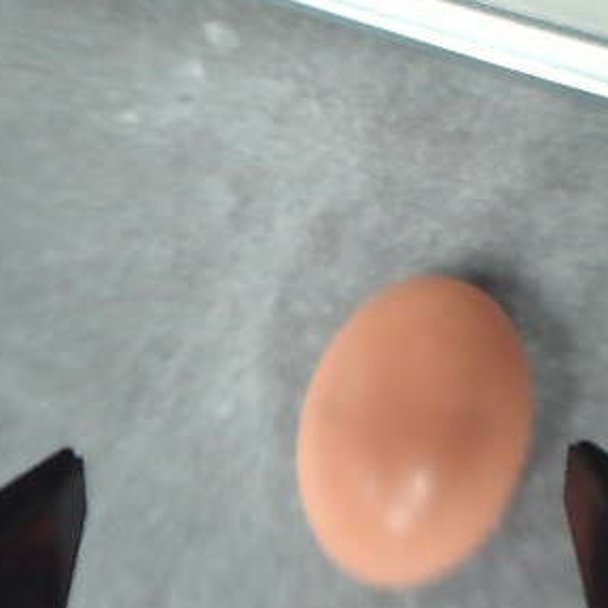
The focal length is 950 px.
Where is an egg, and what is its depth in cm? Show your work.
Location: (414, 428)
Endpoints: (345, 571), (485, 290)
Size in pixels = √((485 - 345)² + (571 - 290)²) = 314 px
Physical size ≈ 5.9 cm
Depth = focal length × physical size / size in pixels = 950 × 5.9 / 314 = 17.9 cm
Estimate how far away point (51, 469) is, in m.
0.114
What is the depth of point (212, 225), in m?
0.229
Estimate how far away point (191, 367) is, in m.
0.220
